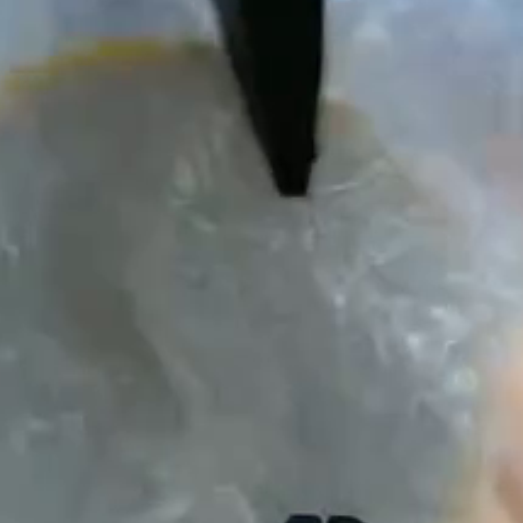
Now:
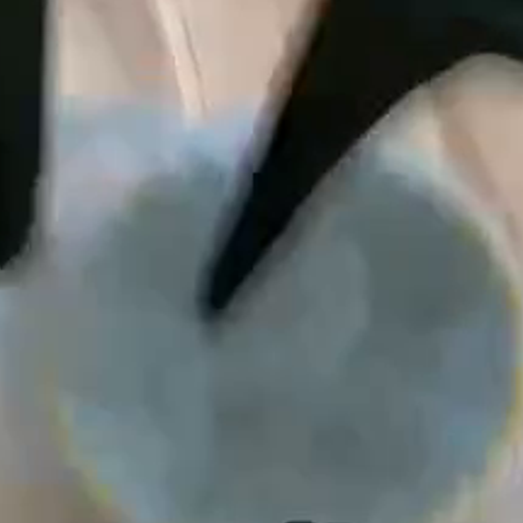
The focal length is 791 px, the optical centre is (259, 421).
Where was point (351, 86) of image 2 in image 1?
moved
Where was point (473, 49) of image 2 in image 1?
moved
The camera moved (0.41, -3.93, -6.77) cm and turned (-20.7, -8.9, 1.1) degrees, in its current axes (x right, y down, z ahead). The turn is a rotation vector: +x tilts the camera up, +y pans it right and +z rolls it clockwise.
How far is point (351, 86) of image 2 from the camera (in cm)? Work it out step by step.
Match in image 1: it moved, so can't triangulate
Estimated depth ≈ 11.1 cm
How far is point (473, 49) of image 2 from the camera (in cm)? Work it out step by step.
Match in image 1: it moved, so can't triangulate
Estimated depth ≈ 10.4 cm
